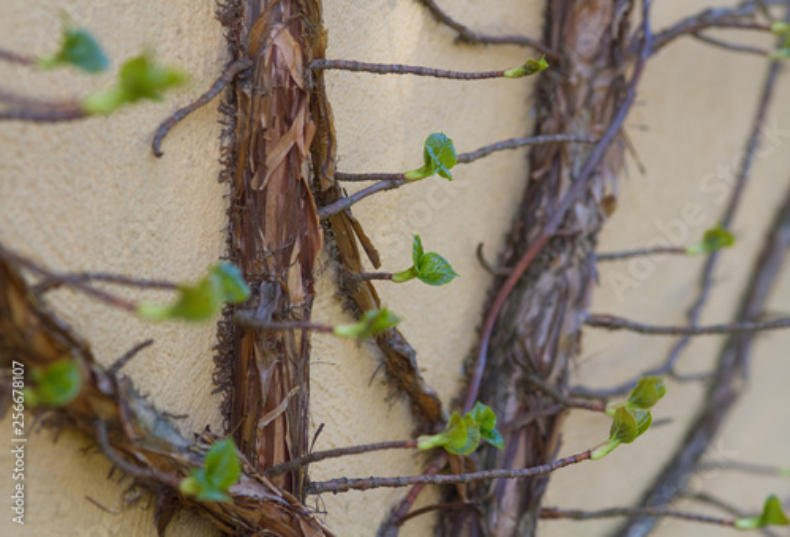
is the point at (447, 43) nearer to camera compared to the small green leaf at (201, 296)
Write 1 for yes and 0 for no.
0

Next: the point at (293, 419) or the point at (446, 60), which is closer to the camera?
point at (293, 419)

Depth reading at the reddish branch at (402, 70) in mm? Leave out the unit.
471

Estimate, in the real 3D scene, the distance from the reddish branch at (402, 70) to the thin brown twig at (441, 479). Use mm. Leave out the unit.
161

